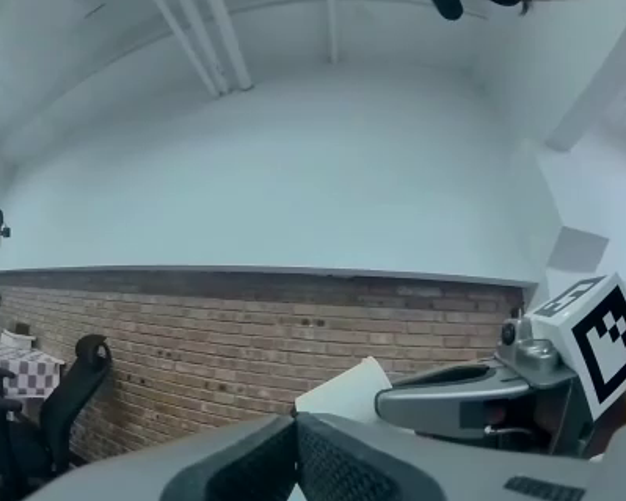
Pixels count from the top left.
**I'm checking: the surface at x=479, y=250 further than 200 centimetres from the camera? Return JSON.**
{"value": false}

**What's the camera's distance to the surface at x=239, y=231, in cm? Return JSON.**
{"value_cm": 113.0}

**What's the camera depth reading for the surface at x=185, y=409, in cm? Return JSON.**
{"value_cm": 92.6}

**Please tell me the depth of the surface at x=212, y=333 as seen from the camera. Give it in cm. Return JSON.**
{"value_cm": 107.6}

